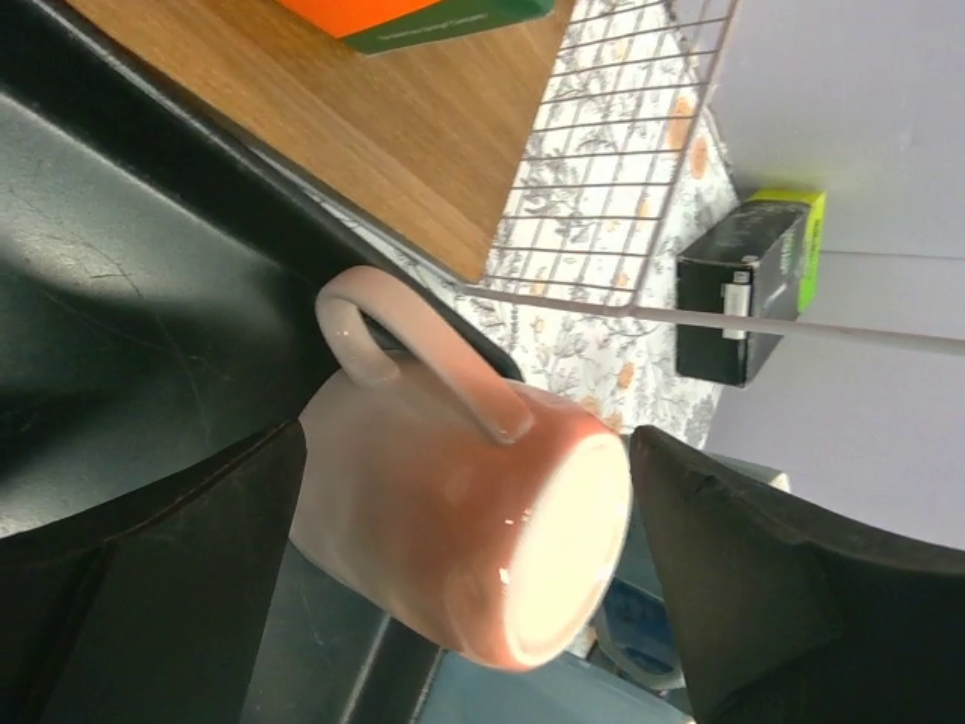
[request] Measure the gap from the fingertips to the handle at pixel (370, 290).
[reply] 0.050 m
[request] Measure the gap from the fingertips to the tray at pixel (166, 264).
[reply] 0.092 m
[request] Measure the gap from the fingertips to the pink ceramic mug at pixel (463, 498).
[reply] 0.016 m
